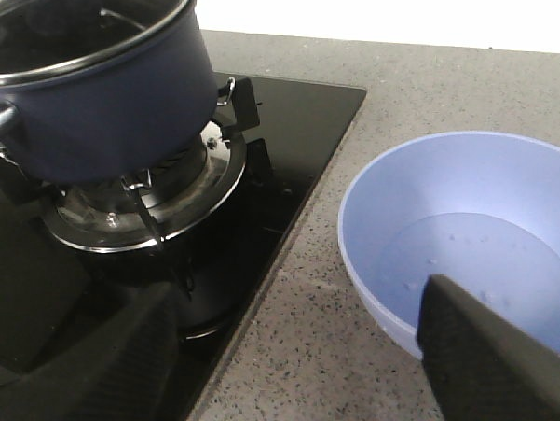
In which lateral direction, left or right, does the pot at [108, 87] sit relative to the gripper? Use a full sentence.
To bring the tool in line with the pot at [108, 87], nudge it left.
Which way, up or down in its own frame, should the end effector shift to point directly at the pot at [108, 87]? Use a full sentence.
In the end effector's frame, the vertical direction toward the pot at [108, 87] is up.
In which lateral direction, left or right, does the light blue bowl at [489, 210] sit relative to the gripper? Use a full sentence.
To bring the tool in line with the light blue bowl at [489, 210], nudge it right.
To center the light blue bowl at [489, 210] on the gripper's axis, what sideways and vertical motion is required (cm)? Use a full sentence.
The sideways and vertical offset from the gripper's axis to the light blue bowl at [489, 210] is 12.5 centimetres to the right and 4.9 centimetres down.
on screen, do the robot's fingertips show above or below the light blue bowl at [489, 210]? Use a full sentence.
In the picture, the robot's fingertips are below the light blue bowl at [489, 210].
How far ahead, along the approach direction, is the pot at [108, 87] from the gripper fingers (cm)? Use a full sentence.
Along where the gripper points, the separation between its tips and the pot at [108, 87] is 17.1 centimetres.
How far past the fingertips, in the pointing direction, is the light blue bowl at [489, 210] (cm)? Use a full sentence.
Only counting the approach direction, the light blue bowl at [489, 210] is forward of the fingertip plane by 17.6 centimetres.
